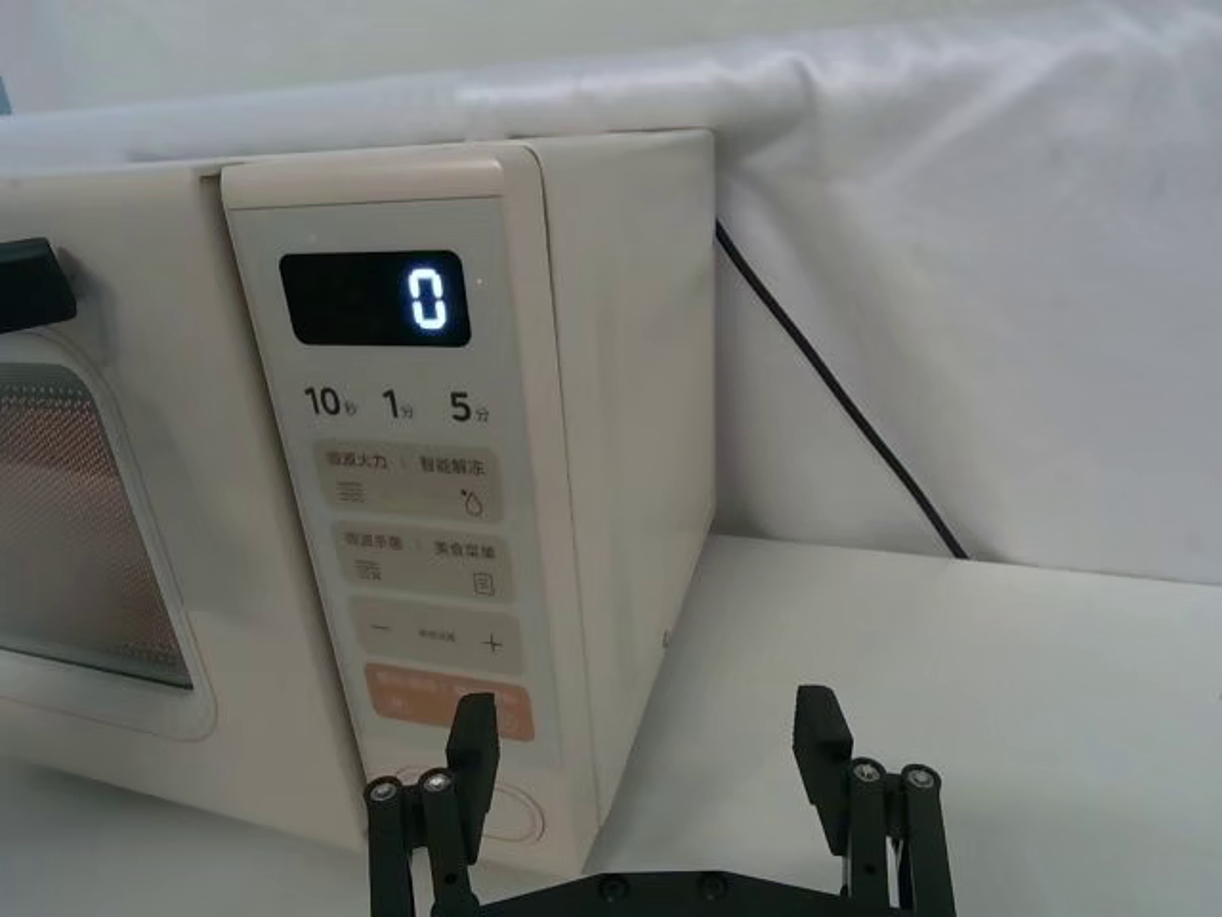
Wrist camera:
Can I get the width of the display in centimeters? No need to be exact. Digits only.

2

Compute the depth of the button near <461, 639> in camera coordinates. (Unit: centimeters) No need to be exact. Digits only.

23

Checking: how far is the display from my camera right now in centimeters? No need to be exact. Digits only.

19

